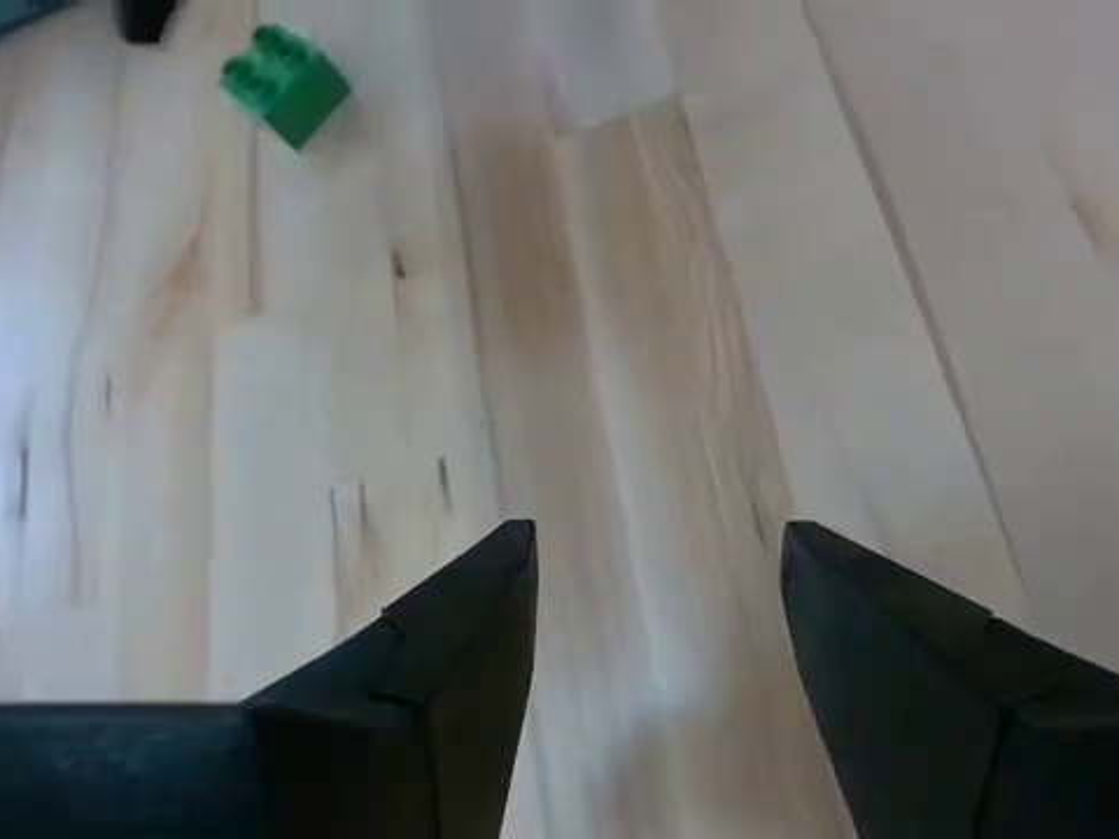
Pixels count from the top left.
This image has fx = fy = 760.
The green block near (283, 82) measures 4 centimeters across.
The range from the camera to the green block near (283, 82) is 27 centimeters.
